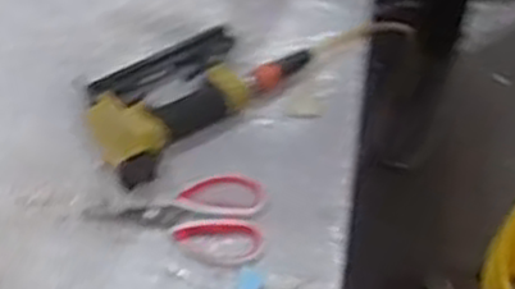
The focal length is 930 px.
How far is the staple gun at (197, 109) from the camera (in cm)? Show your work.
Edge pixels: (119, 184), (310, 48)
Actual size across the line of sight ≈ 25.2 cm
Apparent size = √((310 - 119)² + (184 - 48)²) = 234 px
Depth = focal length × actual size / apparent size = 930 × 25.2 / 234 = 100.2 cm
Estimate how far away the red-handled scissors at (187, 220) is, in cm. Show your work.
Edge pixels: (83, 214), (261, 214)
Actual size across the line of sight ≈ 18.3 cm
Apparent size = 261 - 83 = 178 px
Depth = focal length × actual size / apparent size = 930 × 18.3 / 178 = 95.6 cm
